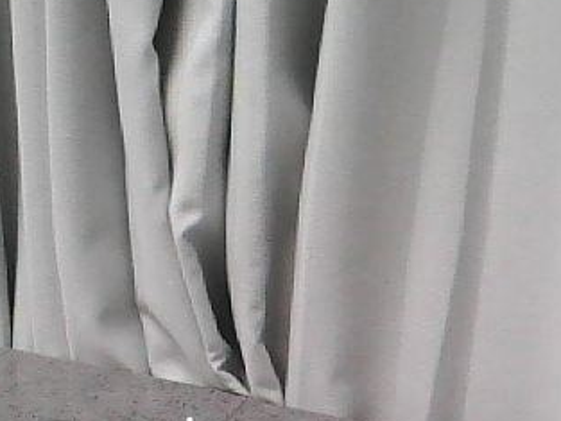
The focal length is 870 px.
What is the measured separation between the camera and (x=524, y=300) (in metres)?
0.60

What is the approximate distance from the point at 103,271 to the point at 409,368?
243 mm

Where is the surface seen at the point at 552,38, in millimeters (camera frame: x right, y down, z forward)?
(178, -112, 567)

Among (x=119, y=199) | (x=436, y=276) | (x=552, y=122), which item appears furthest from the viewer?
(x=119, y=199)

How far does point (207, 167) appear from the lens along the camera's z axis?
60.6 centimetres

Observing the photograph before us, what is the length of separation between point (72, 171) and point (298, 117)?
171mm

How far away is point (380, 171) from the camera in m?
0.60

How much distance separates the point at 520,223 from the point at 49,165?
0.34 meters

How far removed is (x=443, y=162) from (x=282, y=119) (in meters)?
0.12

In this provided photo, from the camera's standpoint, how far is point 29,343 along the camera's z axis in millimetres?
721

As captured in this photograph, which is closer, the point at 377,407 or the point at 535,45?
the point at 535,45

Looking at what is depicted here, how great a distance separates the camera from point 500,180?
1.970 ft

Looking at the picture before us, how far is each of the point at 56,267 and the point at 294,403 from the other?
0.21 meters

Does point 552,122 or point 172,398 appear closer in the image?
point 552,122

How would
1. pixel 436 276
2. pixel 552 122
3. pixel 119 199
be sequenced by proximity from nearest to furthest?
pixel 552 122 < pixel 436 276 < pixel 119 199

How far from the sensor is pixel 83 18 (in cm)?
62.2

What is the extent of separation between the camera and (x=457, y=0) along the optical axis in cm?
58.1

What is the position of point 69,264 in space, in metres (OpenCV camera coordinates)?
(-0.158, 0.041, 0.672)

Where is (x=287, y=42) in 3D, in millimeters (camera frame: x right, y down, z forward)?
(5, -110, 581)

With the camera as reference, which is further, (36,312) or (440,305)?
(36,312)

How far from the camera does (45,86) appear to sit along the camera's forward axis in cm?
63.9

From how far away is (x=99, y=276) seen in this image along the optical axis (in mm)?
678

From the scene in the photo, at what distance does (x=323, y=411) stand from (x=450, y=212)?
0.576 ft
